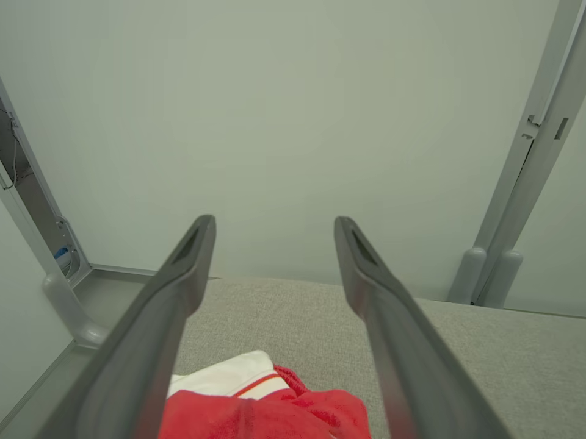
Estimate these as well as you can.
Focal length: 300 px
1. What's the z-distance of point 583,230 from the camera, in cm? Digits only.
53.6
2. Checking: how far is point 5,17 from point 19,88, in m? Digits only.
0.132
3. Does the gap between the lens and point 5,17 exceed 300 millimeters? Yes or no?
Yes
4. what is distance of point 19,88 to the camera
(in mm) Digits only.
543
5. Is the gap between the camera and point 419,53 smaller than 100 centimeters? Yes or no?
Yes
